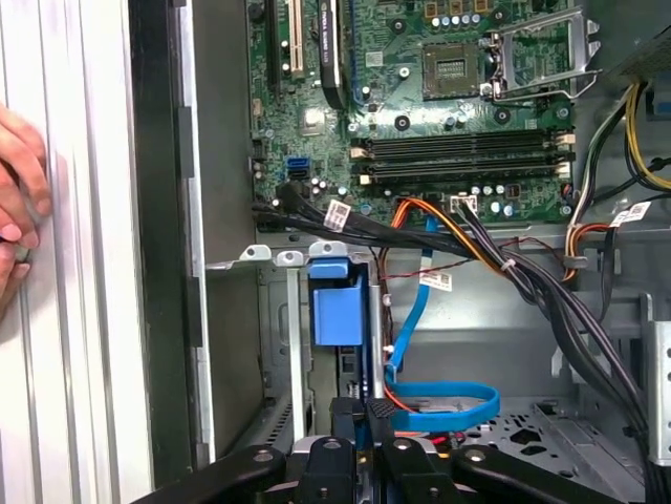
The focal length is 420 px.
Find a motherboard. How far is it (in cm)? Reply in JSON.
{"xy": [379, 107], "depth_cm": 32.5}
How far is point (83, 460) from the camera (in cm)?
38.6
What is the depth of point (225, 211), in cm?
26.5
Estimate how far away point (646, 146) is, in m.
0.31
